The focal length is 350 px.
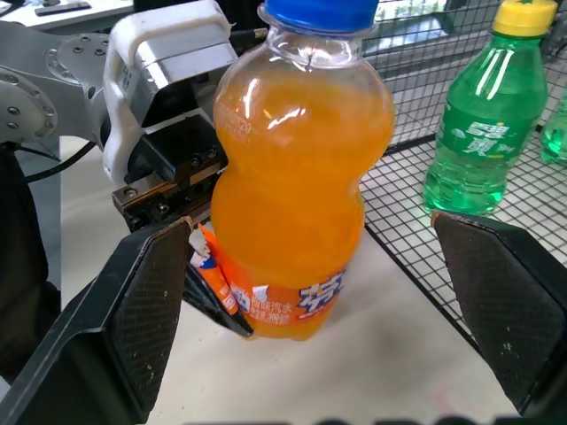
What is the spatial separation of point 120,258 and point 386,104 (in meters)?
0.08

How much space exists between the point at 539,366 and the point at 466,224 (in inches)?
1.32

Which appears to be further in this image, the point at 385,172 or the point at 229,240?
the point at 385,172

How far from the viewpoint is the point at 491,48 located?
22.0 cm

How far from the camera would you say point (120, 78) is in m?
0.13

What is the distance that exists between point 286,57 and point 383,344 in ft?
0.60

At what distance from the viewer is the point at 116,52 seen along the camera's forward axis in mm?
119

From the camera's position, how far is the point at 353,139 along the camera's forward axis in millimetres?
98

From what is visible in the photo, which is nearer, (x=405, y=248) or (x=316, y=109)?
(x=316, y=109)

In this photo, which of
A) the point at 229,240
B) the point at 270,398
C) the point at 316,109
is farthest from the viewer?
the point at 270,398

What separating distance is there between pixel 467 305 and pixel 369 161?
4.8 centimetres

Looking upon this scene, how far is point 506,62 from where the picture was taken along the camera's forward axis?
0.22 metres

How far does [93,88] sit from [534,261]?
203 mm

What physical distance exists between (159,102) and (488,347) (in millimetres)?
123

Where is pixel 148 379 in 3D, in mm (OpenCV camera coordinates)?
(-26, 34, 70)

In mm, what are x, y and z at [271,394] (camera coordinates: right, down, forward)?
(-4, 102, 194)

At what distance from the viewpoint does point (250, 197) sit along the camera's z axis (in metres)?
0.12

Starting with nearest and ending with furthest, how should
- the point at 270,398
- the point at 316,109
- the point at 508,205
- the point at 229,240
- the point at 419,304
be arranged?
the point at 316,109 < the point at 229,240 < the point at 270,398 < the point at 419,304 < the point at 508,205

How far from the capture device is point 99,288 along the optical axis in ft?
0.21

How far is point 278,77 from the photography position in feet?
0.31

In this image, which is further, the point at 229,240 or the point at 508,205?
the point at 508,205

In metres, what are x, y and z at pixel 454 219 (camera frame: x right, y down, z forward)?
(0.046, 0.002, 0.090)

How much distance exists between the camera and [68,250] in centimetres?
28.6
